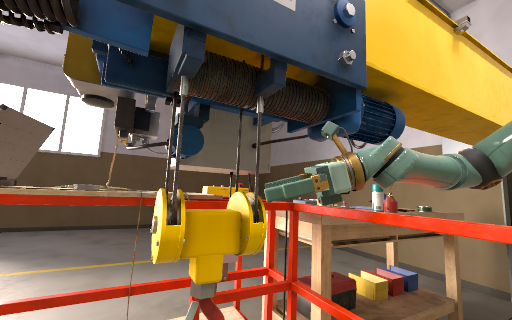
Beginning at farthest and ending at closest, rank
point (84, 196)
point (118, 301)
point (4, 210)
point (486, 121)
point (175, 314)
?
1. point (4, 210)
2. point (118, 301)
3. point (175, 314)
4. point (486, 121)
5. point (84, 196)

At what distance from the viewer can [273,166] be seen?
6446 mm

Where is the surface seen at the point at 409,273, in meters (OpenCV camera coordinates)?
(1.290, 0.954, 1.965)

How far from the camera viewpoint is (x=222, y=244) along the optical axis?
1.677ft

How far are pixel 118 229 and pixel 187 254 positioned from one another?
5.624m

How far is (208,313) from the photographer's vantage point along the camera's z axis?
505 mm

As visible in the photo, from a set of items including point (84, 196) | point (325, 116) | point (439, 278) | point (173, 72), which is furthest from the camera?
point (439, 278)

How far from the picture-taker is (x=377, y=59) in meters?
0.777

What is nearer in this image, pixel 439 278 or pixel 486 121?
pixel 486 121

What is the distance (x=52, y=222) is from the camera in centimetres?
467.6

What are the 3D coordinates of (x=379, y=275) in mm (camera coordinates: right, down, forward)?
(970, 907, 1836)

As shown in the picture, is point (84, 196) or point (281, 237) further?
point (281, 237)

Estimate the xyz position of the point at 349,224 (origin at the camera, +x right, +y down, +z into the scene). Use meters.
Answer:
(0.516, 0.356, 1.290)

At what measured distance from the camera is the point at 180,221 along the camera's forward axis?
443 mm

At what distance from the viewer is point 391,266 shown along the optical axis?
2.100 metres

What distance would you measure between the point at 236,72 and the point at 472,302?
3188mm

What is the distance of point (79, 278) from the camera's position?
7.905 ft

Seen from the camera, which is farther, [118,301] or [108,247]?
[108,247]

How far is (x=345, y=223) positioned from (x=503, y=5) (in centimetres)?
340.5

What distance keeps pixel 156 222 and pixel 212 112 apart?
0.564 metres

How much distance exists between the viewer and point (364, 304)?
1.594m

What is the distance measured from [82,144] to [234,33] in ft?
19.324

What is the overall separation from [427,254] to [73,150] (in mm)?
6519
